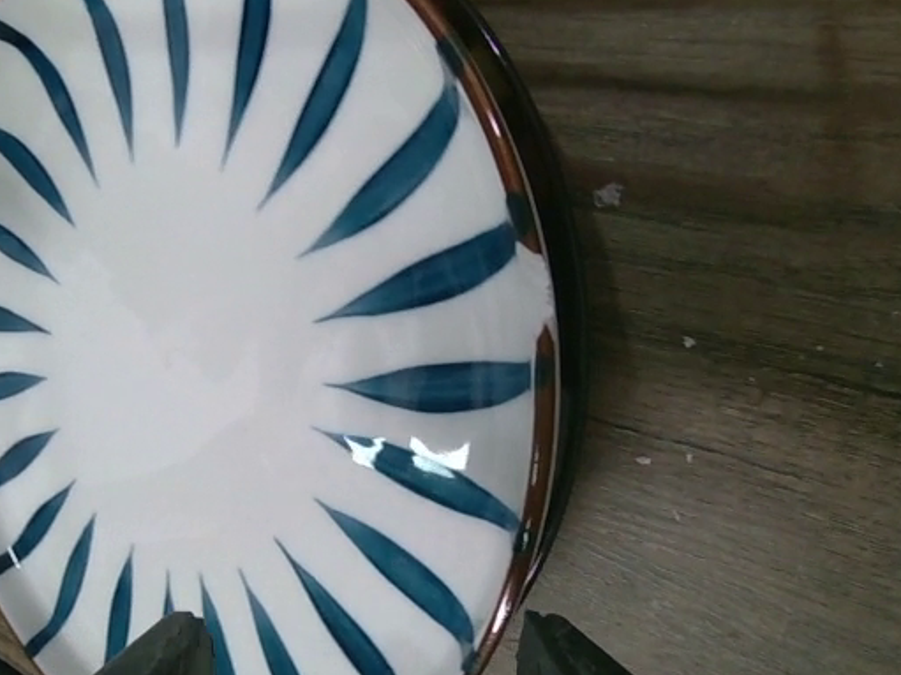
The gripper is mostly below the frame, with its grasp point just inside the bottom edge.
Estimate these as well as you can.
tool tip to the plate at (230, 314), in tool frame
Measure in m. 0.030 m left / 0.025 m up / 0.076 m forward.
